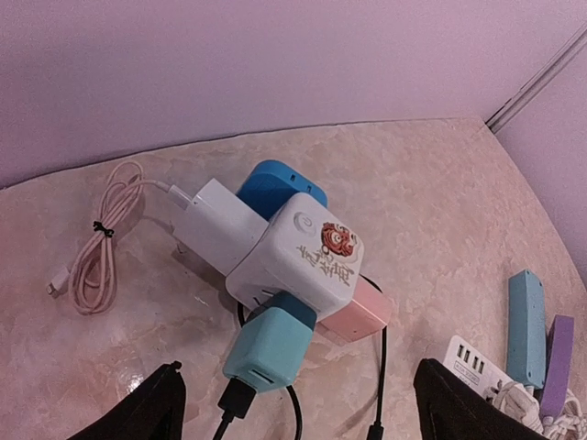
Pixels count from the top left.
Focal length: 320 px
[INFO] TCP lateral offset to the white power strip: Right by 145 millimeters.
[INFO] distance, fingertips to the purple block: 410 millimeters.
[INFO] fingertip-nearest of the round power button, the teal plug at (268, 353): The teal plug.
